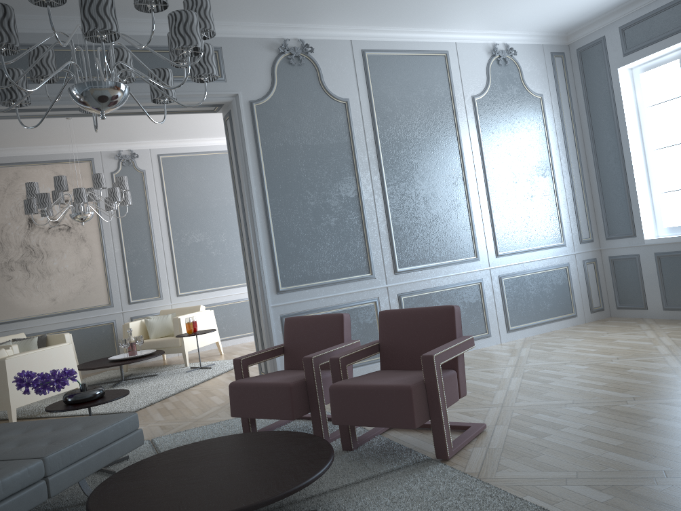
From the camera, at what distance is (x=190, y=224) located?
7.81m

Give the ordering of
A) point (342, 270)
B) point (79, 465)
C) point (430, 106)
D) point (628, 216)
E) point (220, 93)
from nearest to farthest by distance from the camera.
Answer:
point (79, 465) < point (220, 93) < point (342, 270) < point (430, 106) < point (628, 216)

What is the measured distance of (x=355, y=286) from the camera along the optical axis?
469cm

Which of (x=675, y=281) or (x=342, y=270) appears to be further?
(x=675, y=281)

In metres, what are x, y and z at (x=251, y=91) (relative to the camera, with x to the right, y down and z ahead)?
(-0.66, -1.21, 4.44)

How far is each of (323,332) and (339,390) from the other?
28.2 inches

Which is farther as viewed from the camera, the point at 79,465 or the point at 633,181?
the point at 633,181

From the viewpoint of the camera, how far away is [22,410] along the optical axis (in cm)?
529

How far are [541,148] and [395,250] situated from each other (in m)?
1.86

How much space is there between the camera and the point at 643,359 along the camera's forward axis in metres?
3.93

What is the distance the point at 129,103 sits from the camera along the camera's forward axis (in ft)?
13.4

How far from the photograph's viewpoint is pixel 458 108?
17.1 ft

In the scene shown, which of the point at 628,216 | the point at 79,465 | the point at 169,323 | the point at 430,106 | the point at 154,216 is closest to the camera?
the point at 79,465

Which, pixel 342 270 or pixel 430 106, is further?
pixel 430 106

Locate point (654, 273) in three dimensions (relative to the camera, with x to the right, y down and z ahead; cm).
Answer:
(276, 15, 528)

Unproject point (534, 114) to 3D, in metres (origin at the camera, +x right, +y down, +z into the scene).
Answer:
(1.81, -1.31, 5.56)

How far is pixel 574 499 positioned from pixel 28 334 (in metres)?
6.59

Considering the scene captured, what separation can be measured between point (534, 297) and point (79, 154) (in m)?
5.53

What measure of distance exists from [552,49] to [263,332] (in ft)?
12.6

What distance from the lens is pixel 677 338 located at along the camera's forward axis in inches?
174

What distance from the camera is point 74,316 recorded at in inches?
283

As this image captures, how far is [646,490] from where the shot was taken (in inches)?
81.7

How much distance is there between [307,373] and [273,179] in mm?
1852
